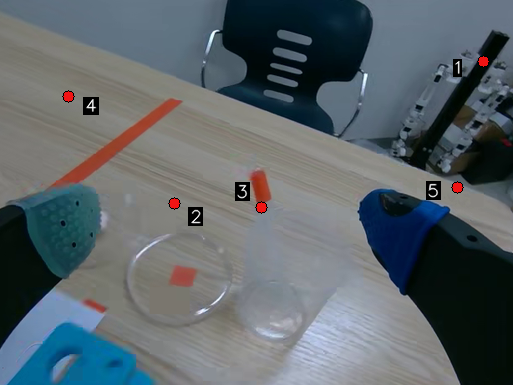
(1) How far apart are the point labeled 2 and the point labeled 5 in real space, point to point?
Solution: Roughly 430 millimetres.
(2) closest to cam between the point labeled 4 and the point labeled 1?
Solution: The point labeled 4.
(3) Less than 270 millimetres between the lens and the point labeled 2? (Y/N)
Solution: N.
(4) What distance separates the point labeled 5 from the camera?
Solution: Roughly 503 millimetres.
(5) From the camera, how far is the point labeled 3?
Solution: Roughly 235 millimetres.
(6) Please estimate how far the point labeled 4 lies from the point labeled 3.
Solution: Roughly 378 millimetres.
